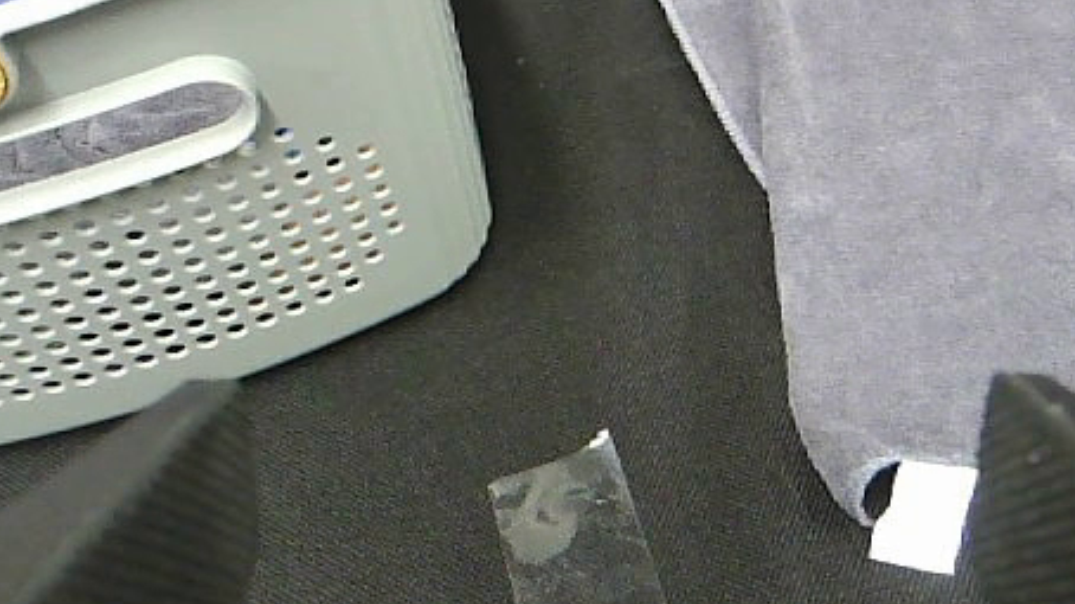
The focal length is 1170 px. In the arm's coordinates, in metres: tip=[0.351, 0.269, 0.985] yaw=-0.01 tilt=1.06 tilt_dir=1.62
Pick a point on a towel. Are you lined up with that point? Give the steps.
Towel: at (1024, 27)
Going straight down, the gripper lands: below the image
Offset right in the image ≈ 0.161 m
Offset up in the image ≈ 0.318 m
Image right, in the arm's axes = (cos(yaw), sin(yaw)) = (cos(-0.01), sin(-0.01)) = (1.000, -0.010)
Image up, in the arm's axes = (-sin(yaw), cos(yaw)) = (0.010, 1.000)
Move = offset right × image right + offset up × image up = 0.161 × (1.000, -0.010) + 0.318 × (0.010, 1.000) = (0.164, 0.316) m
Goal = tip + move = (0.351, 0.269) + (0.164, 0.316) = (0.515, 0.585) m
Distance to move = √(0.164² + 0.316²) = 0.356 m
Lined up (within 0.02 m)? 0.356 ≥ 0.02, so no
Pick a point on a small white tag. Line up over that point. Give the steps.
Small white tag: at (917, 534)
Going straight down, the gripper lands: below the image
Offset right in the image ≈ 0.077 m
Offset up in the image ≈ 0.092 m
Image right, in the arm's axes = (cos(yaw), sin(yaw)) = (cos(-0.01), sin(-0.01)) = (1.000, -0.010)
Image up, in the arm's axes = (-sin(yaw), cos(yaw)) = (0.010, 1.000)
Move = offset right × image right + offset up × image up = 0.077 × (1.000, -0.010) + 0.092 × (0.010, 1.000) = (0.078, 0.091) m
Goal = tip + move = (0.351, 0.269) + (0.078, 0.091) = (0.429, 0.360) m
Distance to move = √(0.078² + 0.091²) = 0.120 m
Already lined up (within 0.02 m)? 0.120 ≥ 0.02, so no
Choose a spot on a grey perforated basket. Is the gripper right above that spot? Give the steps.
Grey perforated basket: at (39, 309)
Going straight down, the gripper lands: below the image
Offset right in the image ≈ -0.190 m
Offset up in the image ≈ 0.141 m
Image right, in the arm's axes = (cos(yaw), sin(yaw)) = (cos(-0.01), sin(-0.01)) = (1.000, -0.010)
Image up, in the arm's axes = (-sin(yaw), cos(yaw)) = (0.010, 1.000)
Move = offset right × image right + offset up × image up = -0.190 × (1.000, -0.010) + 0.141 × (0.010, 1.000) = (-0.189, 0.143) m
Goal = tip + move = (0.351, 0.269) + (-0.189, 0.143) = (0.162, 0.412) m
Distance to move = √((-0.189)² + 0.143²) = 0.237 m
Lined up (within 0.02 m)? 0.237 ≥ 0.02, so no
